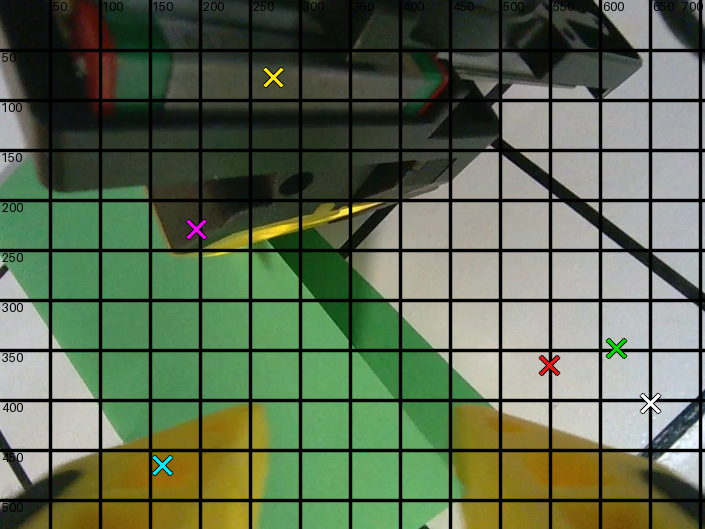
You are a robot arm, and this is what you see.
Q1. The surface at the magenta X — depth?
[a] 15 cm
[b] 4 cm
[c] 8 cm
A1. [c] 8 cm

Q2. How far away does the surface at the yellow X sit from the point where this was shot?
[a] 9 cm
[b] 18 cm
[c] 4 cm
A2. [c] 4 cm

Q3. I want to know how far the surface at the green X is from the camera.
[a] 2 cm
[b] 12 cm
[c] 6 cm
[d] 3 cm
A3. [b] 12 cm

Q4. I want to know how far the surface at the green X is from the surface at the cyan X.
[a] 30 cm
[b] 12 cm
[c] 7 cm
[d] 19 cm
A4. [b] 12 cm

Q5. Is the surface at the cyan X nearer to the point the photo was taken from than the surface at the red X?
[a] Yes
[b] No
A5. [a] Yes

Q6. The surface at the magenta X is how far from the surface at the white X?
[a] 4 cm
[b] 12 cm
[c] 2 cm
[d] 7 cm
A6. [b] 12 cm

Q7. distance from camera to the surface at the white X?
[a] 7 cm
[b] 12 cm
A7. [b] 12 cm

